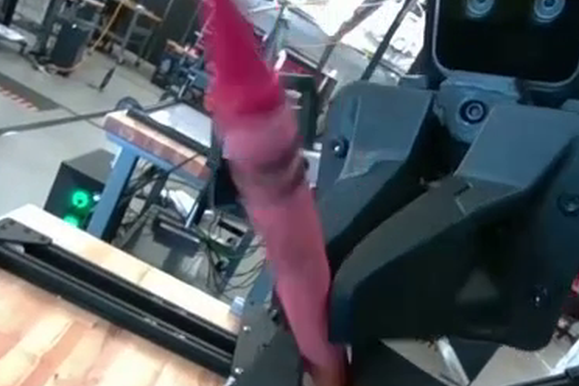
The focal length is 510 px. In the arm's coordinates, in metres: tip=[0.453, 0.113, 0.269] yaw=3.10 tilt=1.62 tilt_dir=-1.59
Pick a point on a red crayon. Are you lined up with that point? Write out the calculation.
Red crayon: pixel (252, 112)
Spot straight below the gripper: (328, 358)
Gap right in the image ≈ -0.035 m
Gap up in the image ≈ -0.032 m (measured parallel to the ground, though from here the point appears above the landing spot)
Image right, in the arm's axes = (cos(yaw), sin(yaw)) = (cos(3.10), sin(3.10)) = (-0.999, 0.042)
Image up, in the arm's axes = (-sin(yaw), cos(yaw)) = (-0.042, -0.999)
Move = gap right × image right + gap up × image up = -0.035 × (-0.999, 0.042) + (-0.032) × (-0.042, -0.999) = (0.036, 0.030) m
New position = tip + move = (0.453, 0.113) + (0.036, 0.030) = (0.489, 0.143) m
Distance to move = √(0.036² + 0.030²) = 0.047 m
Lined up (within 0.02 m)? 0.047 ≥ 0.02, so no
